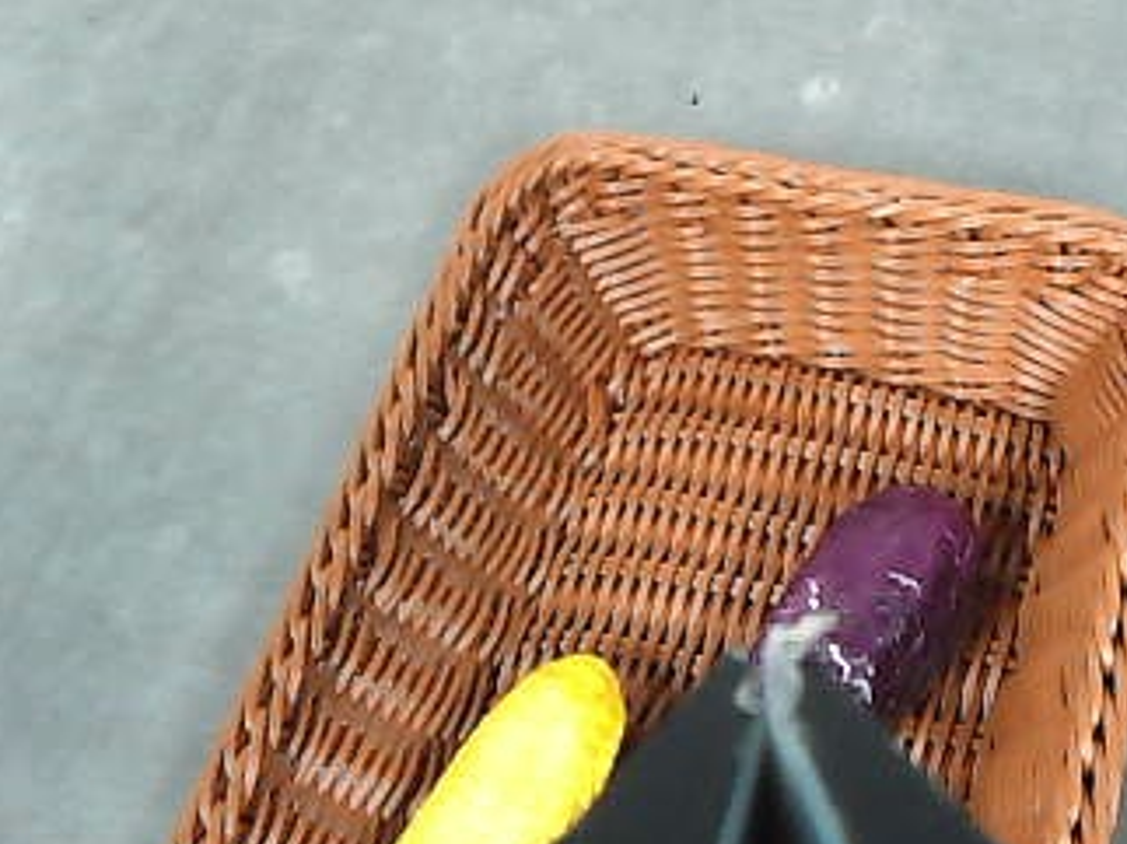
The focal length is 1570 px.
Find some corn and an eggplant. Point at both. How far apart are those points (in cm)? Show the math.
Corn: pixel (523, 779), depth: about 35.6 cm
Eggplant: pixel (887, 569), depth: about 36.5 cm
Difference across the image: about 9.5 cm
Depth difference = 36.5 - 35.6 = 0.9 cm
Total distance = sqrt(difference across the image^2 + depth difference^2) = sqrt(9.5^2 + 0.9^2) = 9.5 cm
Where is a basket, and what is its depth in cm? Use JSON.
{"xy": [677, 348], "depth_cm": 45.0}
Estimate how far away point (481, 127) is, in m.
0.509
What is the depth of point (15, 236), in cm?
51.2
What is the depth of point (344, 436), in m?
0.461
